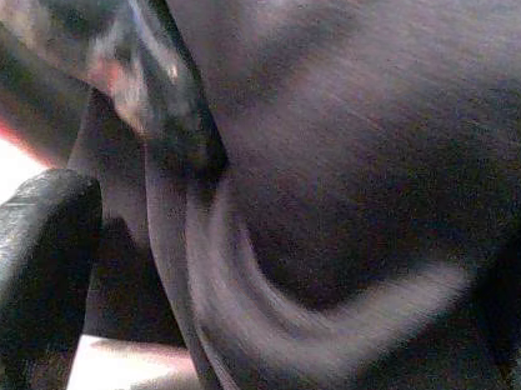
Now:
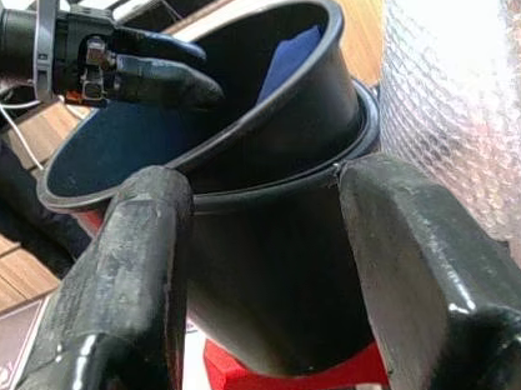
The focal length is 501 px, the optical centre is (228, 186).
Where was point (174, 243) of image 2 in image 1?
on the gripper
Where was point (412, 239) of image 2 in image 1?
on the gripper
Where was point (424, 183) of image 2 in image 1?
moved
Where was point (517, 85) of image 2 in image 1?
out of view
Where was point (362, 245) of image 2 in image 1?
on the gripper
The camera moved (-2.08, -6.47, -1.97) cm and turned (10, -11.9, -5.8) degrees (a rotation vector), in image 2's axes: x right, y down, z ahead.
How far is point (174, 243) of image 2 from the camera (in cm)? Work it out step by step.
Same point in image 1: it moves with the camera, so can't triangulate
Depth ~ 6.8 cm
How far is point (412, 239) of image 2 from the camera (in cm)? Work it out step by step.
Same point in image 1: it moves with the camera, so can't triangulate
Depth ~ 6.6 cm
